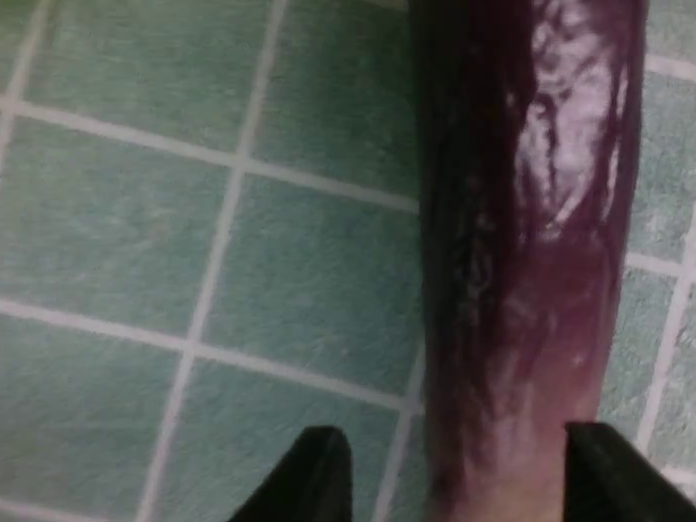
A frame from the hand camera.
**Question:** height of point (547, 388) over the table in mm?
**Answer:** 37

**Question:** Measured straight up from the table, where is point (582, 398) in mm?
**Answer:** 33

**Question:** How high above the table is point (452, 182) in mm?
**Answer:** 38

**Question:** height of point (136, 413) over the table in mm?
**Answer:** 0

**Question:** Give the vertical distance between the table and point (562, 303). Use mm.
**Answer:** 39

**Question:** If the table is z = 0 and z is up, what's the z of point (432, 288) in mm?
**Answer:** 31

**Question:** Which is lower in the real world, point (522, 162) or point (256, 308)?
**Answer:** point (256, 308)

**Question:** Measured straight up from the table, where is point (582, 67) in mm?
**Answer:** 44

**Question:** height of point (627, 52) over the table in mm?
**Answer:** 40

